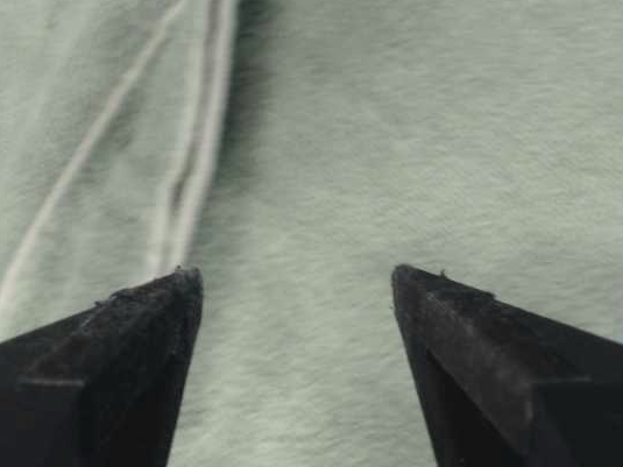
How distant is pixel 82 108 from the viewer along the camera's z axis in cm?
25.1

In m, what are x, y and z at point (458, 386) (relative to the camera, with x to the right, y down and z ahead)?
(0.025, 0.026, 0.130)

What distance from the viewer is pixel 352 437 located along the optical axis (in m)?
0.247

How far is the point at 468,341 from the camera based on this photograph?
4.43 inches

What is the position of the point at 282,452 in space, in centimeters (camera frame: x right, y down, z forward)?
(-1.0, 7.3, 25.0)

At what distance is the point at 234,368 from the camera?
25.3 centimetres

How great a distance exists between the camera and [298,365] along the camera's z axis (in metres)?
0.252

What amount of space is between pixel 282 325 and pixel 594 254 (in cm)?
10.3

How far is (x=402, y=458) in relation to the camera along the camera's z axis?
246mm

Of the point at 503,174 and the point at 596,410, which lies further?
the point at 503,174

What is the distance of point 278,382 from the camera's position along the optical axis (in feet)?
0.826

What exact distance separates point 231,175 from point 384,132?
5.3 centimetres

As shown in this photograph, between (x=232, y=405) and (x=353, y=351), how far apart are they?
45 millimetres

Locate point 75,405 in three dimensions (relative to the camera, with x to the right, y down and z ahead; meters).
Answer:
(-0.025, 0.018, 0.080)

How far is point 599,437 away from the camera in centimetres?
8.0

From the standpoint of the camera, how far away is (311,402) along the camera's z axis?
0.820 feet

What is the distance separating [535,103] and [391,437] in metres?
0.117

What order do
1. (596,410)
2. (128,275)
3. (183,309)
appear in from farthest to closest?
(128,275), (183,309), (596,410)

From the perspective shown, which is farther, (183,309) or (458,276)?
(458,276)

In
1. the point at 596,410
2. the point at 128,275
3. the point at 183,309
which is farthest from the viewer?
the point at 128,275

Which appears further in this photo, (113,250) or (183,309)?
(113,250)

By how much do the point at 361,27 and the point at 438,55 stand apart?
26 millimetres

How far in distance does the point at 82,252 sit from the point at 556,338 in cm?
17.6
